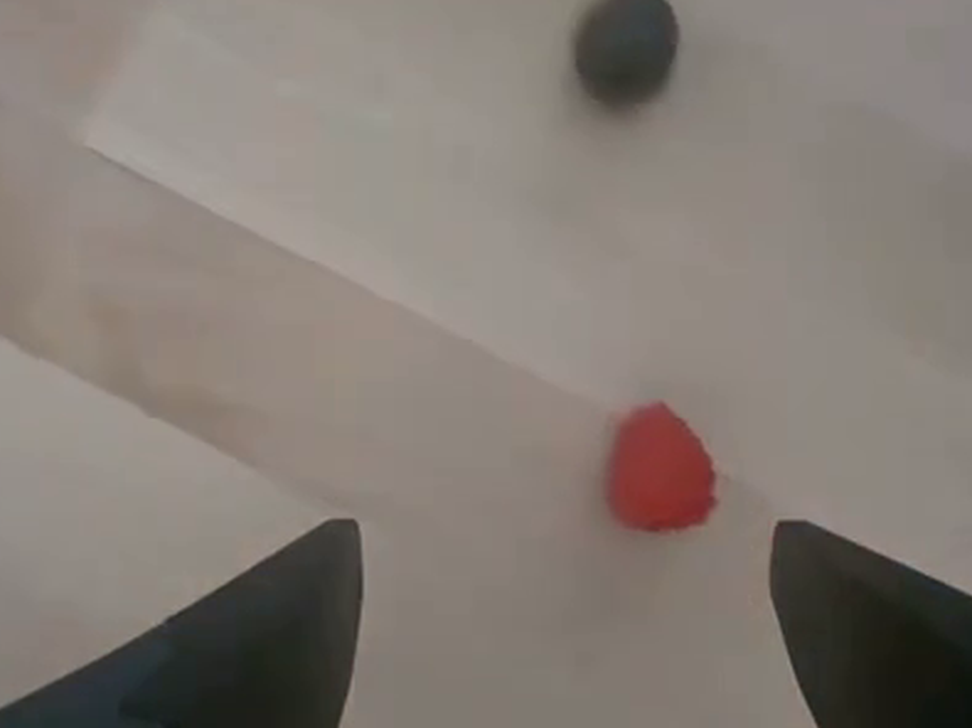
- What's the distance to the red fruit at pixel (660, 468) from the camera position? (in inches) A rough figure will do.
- 7in.
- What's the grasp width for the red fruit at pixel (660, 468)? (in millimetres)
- 24mm.
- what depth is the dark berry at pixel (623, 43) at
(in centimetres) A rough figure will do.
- 18cm.
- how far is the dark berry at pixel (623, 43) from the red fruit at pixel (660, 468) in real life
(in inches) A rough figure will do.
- 4in.
